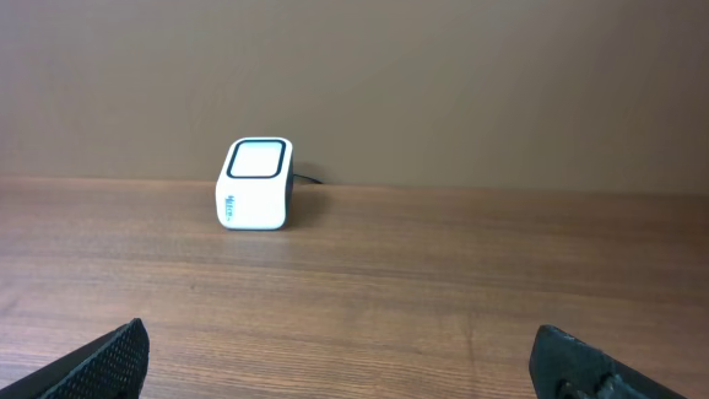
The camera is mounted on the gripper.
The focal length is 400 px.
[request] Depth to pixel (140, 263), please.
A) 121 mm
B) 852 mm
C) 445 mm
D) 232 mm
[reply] C)
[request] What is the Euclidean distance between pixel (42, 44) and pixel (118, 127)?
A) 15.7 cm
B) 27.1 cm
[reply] A)
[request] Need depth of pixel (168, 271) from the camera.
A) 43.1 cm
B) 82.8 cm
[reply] A)
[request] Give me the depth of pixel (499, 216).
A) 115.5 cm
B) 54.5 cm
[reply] B)
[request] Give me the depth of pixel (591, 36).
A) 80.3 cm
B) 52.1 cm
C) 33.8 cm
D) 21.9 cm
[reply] B)
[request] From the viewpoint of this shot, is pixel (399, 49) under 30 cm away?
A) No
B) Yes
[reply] A)
